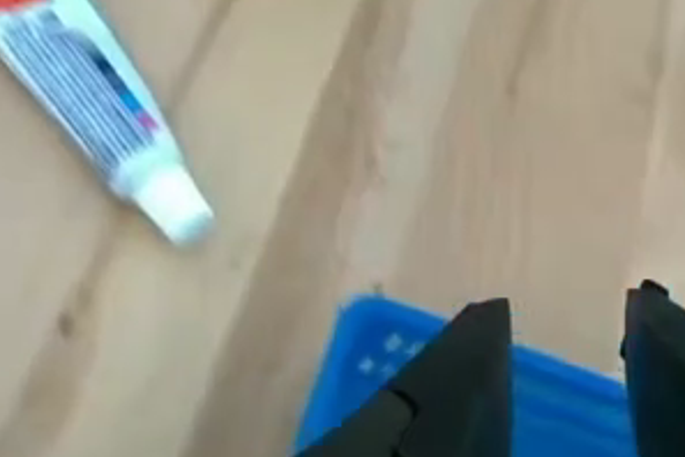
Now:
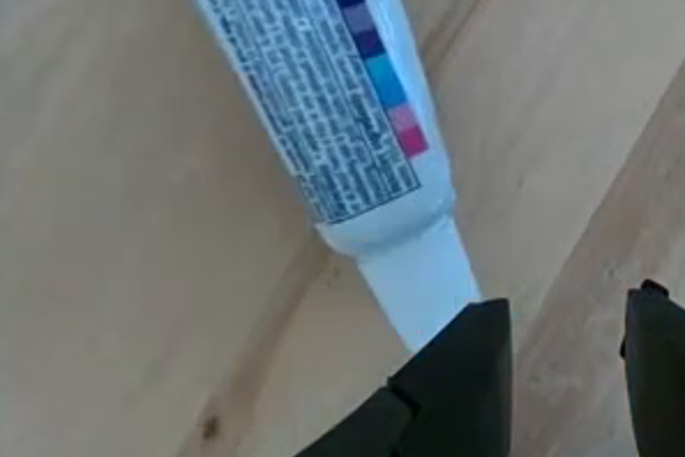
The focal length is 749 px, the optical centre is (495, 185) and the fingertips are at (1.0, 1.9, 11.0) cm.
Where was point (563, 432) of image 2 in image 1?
[301, 318]
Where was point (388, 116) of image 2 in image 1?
[135, 117]
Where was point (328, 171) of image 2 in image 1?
[105, 143]
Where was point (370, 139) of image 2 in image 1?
[126, 126]
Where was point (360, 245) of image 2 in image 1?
[130, 182]
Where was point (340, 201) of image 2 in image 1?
[115, 158]
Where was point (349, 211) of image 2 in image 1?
[119, 159]
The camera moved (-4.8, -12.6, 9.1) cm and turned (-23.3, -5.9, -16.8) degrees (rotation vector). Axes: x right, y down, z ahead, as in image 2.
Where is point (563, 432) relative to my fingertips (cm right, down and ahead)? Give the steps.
Same point in image 1: (301, 318)
Lens distortion: small
Corrected for the turn = (301, 318) rotated by (23.3, 5.9, 16.8) degrees = (393, -38)
Disparity in y = -38 - 432 = -470 px
Pixels from centre = -38 - 185 = -223 px
Depth = (focal length * move down - pixels from centre * move ahead) / disparity = (749 * (-12.6) - (-223) * 9.1) / (-470) = (-9437.4 - (-2029.3)) / (-470) = -7408.1 / (-470) = 15.8 cm
Right of the camera = (x - centre x) * depth / focal length = (563 - 495) * 15.8 / 749 = 1.4 cm
Down from the camera = (y - centre y) * depth / focal length = (432 - 185) * 15.8 / 749 = 5.2 cm
Offset = (right, down, depth) - fingertips = (1.4, 5.2, 15.8) - (1.0, 1.9, 11.0) = (0.4, 3.3, 4.8) cm
Between the fingers? no
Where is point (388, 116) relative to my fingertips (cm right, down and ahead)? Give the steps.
Same point in image 1: (135, 117)
Lens distortion: small
Corrected for the turn = (135, 117) rotated by (23.3, 5.9, 16.8) degrees = (263, -315)
Disparity in y = -315 - 116 = -431 px
Pixels from centre = -315 - 185 = -500 px
Depth = (focal length * move down - pixels from centre * move ahead) / disparity = (749 * (-12.6) - (-500) * 9.1) / (-431) = (-9437.4 - (-4550)) / (-431) = -4887.4 / (-431) = 11.3 cm
Right of the camera = (x - centre x) * depth / focal length = (388 - 495) * 11.3 / 749 = -1.6 cm
Down from the camera = (y - centre y) * depth / focal length = (116 - 185) * 11.3 / 749 = -1.0 cm
Offset = (right, down, depth) - fingertips = (-1.6, -1.0, 11.3) - (1.0, 1.9, 11.0) = (-2.6, -2.9, 0.3) cm
Between the fingers? no
